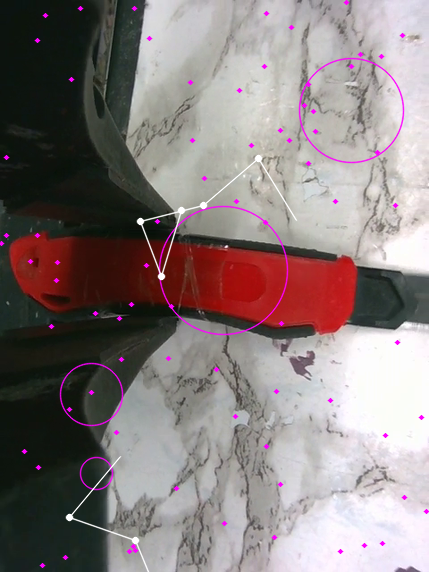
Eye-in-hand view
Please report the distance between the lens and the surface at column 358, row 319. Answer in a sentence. The range from the camera to the surface at column 358, row 319 is 4.7 inches.
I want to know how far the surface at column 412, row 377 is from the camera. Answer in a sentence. The z-distance from the camera to the surface at column 412, row 377 is 4.6 inches.
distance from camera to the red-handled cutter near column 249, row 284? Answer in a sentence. Measured from the camera, the red-handled cutter near column 249, row 284 is 4.6 inches away.
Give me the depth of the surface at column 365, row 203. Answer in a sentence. From where the picture was taken, the surface at column 365, row 203 is about 4.9 inches away.
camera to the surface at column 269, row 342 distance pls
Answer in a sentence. The camera is separated from the surface at column 269, row 342 by 5.3 inches.
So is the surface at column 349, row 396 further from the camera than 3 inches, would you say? yes
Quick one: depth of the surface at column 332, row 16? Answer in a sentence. The depth at the surface at column 332, row 16 is 5.1 inches.
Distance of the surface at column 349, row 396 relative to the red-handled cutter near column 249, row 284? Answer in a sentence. A straight line from the red-handled cutter near column 249, row 284 to the surface at column 349, row 396 would be 2.2 inches long.
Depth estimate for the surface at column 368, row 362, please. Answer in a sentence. The surface at column 368, row 362 sits 4.8 inches from the camera.
